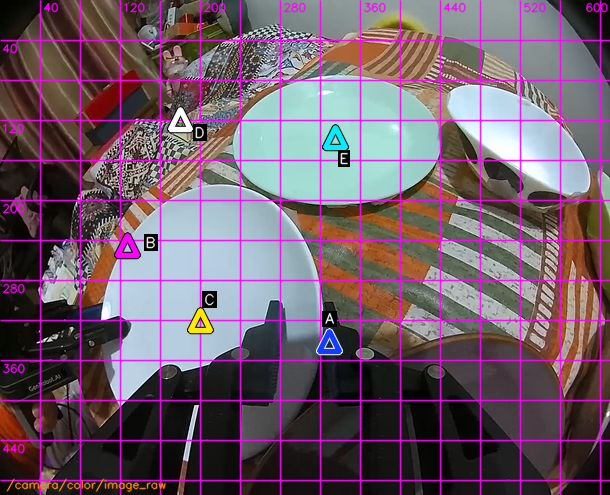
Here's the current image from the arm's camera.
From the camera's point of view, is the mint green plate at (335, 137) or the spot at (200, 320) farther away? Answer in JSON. {"estimate": "mint green plate at (335, 137)"}
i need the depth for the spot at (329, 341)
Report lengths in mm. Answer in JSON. {"estimate_mm": 90}
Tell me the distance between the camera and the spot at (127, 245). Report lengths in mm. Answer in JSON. {"estimate_mm": 174}
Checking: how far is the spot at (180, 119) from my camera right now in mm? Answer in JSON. {"estimate_mm": 450}
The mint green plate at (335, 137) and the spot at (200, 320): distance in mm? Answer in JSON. {"estimate_mm": 183}
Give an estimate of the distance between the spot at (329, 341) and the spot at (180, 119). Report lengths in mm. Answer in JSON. {"estimate_mm": 588}
